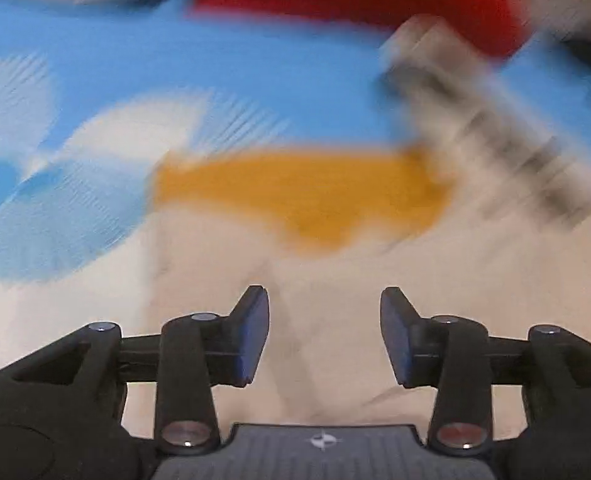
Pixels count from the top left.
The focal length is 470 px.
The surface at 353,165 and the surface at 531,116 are 15in apart.
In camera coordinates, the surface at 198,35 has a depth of 25in.
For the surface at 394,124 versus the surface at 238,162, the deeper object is the surface at 394,124.
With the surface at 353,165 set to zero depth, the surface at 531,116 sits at 6in.
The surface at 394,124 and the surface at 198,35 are 12in apart.
